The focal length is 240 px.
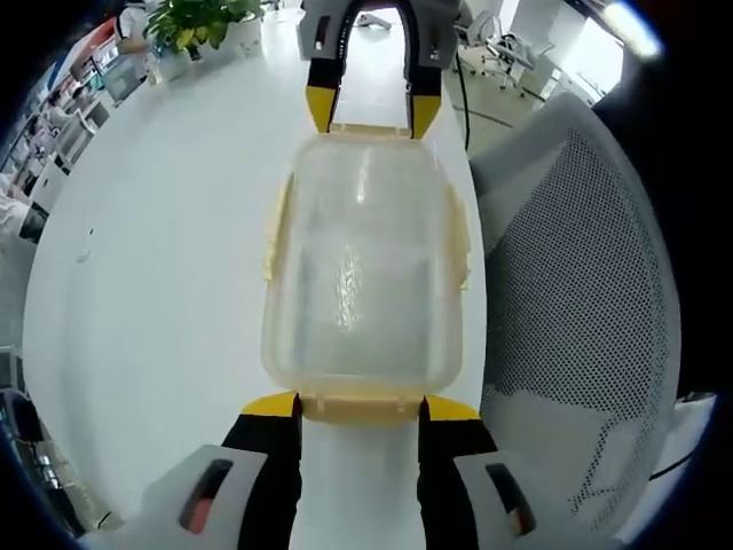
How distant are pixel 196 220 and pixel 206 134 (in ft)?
0.56

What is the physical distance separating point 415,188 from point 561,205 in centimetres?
15.3

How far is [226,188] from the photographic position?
229mm

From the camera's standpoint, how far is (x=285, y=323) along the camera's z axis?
0.16 metres

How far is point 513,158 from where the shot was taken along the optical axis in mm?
214

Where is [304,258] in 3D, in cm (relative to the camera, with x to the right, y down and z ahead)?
(-4.3, -1.8, 17.5)

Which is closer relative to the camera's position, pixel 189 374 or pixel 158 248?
pixel 189 374

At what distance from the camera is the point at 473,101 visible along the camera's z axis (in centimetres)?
162.0

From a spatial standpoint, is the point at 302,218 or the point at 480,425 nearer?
the point at 480,425

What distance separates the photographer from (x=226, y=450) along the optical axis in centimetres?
5.4

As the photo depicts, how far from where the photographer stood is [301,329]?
0.529ft

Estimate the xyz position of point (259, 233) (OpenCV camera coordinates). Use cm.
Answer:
(-9.9, -4.8, 21.5)

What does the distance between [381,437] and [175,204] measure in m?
0.34

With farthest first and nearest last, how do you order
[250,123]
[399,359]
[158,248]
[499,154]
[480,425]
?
[250,123] > [499,154] > [158,248] > [399,359] > [480,425]

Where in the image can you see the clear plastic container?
(363, 269)

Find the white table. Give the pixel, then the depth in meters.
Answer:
[160, 264], 0.200 meters

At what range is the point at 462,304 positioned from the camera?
203 millimetres

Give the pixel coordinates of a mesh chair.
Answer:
(578, 298)

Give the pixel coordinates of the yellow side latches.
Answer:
(275, 229)

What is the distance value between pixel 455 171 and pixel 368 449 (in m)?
0.30

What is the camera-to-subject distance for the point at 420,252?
0.586 ft

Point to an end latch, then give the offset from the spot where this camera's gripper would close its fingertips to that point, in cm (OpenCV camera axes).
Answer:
(360, 402), offset (0.1, 0.6, -1.9)
